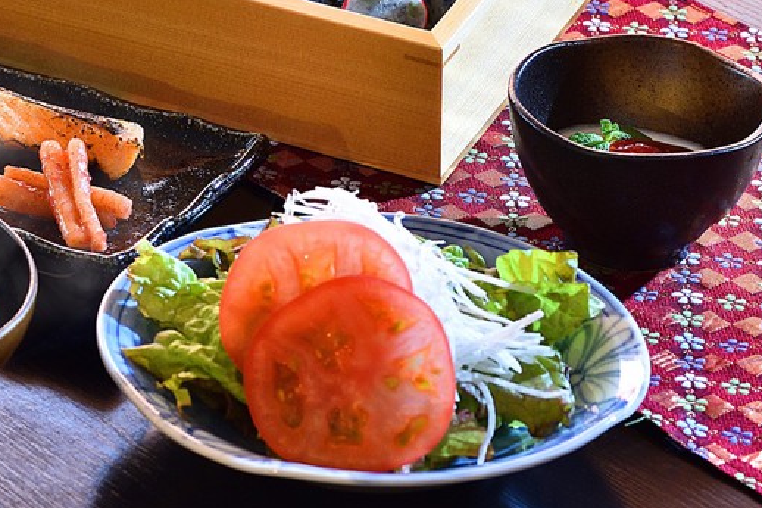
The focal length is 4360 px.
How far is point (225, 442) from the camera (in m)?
1.484
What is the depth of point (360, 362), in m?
1.448
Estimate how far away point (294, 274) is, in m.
1.478
